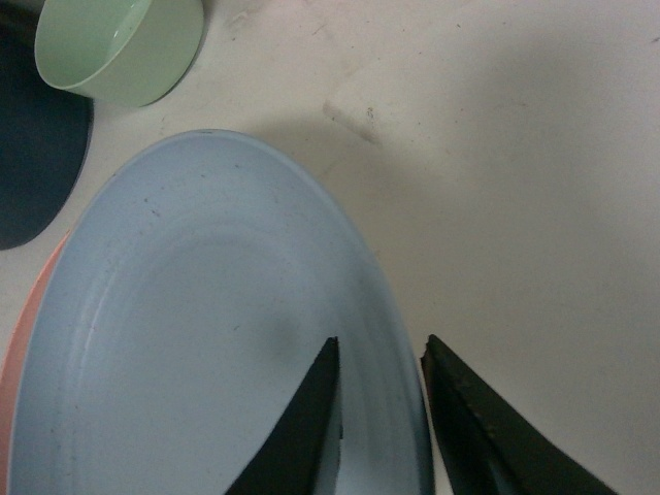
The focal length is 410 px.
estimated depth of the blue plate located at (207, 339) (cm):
15.6
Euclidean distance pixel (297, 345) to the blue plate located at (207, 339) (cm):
4.1
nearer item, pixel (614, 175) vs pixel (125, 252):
pixel (614, 175)
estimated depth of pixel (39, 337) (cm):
18.5
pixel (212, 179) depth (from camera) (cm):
15.5
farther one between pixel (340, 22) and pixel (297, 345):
pixel (340, 22)
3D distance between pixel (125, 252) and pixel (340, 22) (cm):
15.8
